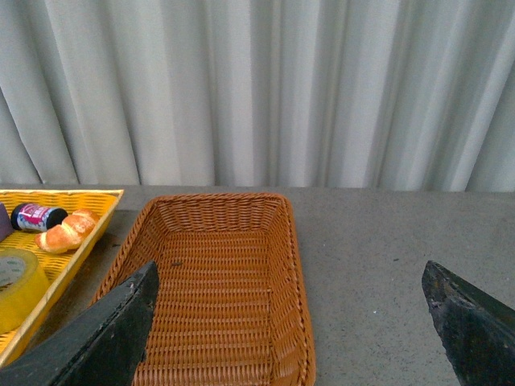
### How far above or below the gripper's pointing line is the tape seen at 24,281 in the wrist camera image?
Down: 0.212 m

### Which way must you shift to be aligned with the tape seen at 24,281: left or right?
Left

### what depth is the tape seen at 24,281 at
Around 0.385 m

